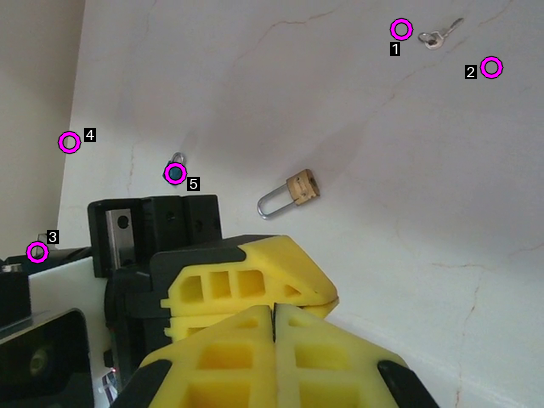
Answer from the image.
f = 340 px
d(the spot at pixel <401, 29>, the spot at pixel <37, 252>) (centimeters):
73.8
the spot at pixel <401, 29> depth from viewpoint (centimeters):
29.0
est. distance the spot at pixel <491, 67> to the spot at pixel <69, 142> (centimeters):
63.3
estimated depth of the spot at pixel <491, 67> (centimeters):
25.5
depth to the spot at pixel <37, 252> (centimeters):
66.6
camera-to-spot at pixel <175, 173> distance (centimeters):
43.6
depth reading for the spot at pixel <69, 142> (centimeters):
59.7
